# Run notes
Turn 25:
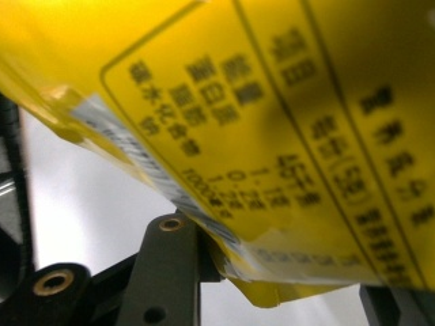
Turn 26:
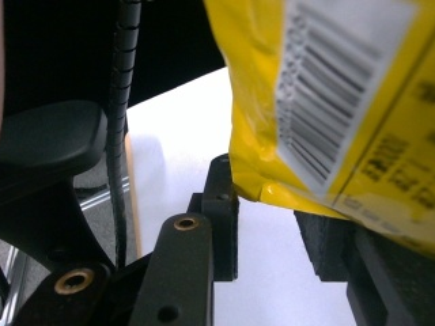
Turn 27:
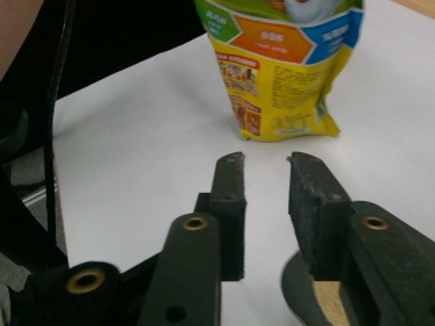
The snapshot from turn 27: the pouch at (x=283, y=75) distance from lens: 22.7 centimeters
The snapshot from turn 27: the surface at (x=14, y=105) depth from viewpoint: 35.3 centimeters
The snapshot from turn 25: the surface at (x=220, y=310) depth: 13.5 centimeters
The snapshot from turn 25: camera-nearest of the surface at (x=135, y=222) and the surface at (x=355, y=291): the surface at (x=355, y=291)
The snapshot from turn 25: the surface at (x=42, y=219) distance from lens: 18.6 centimeters
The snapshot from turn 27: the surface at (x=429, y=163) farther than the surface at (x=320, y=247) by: 16.8 centimeters
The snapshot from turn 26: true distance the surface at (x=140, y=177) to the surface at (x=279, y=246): 15.1 centimeters
